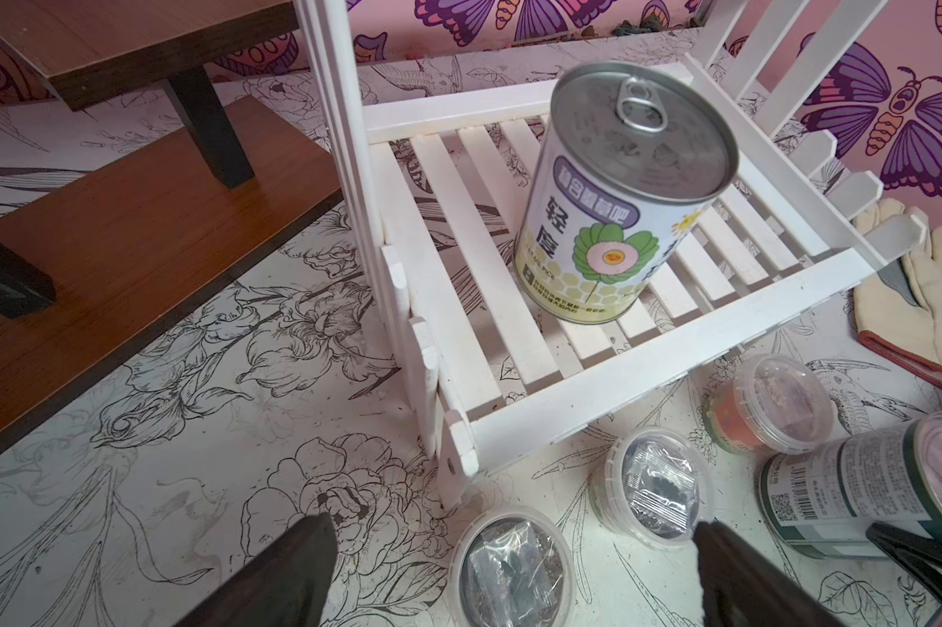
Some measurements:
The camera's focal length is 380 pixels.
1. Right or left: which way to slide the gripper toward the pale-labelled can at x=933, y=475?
right
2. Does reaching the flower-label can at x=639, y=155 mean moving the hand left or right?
right
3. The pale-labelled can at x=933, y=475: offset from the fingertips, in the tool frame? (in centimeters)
right: 22.9 centimeters, down: 7.5 centimeters and forward: 8.7 centimeters
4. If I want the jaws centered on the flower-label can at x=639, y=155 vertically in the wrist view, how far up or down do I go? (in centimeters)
up: 7.7 centimeters
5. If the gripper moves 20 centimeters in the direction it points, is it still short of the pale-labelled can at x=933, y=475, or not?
no
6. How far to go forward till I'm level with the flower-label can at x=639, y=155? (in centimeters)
8.7 centimeters
